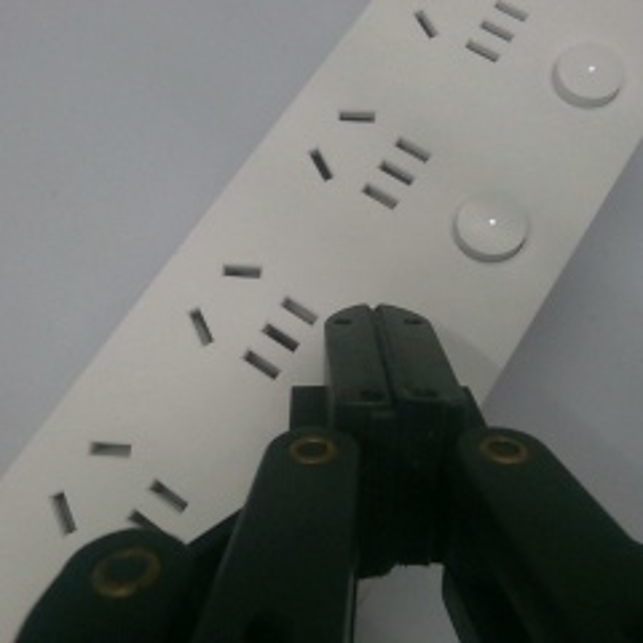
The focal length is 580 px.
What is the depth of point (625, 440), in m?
0.13
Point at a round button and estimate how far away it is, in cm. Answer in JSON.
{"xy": [588, 76], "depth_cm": 11.9}
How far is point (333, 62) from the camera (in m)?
0.12
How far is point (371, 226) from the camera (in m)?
0.11
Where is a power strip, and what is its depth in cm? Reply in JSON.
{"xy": [416, 194], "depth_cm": 11.6}
